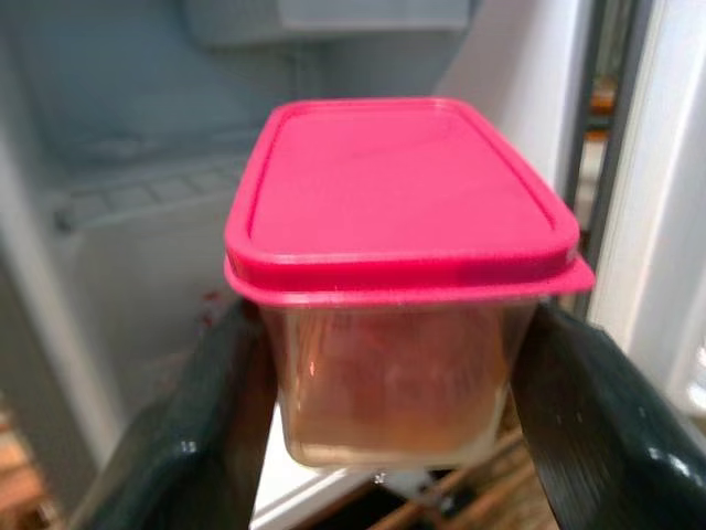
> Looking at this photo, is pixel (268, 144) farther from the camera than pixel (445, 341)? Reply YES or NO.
YES
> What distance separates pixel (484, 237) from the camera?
2.9 inches
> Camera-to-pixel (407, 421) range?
3.9 inches
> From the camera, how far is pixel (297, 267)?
2.8 inches
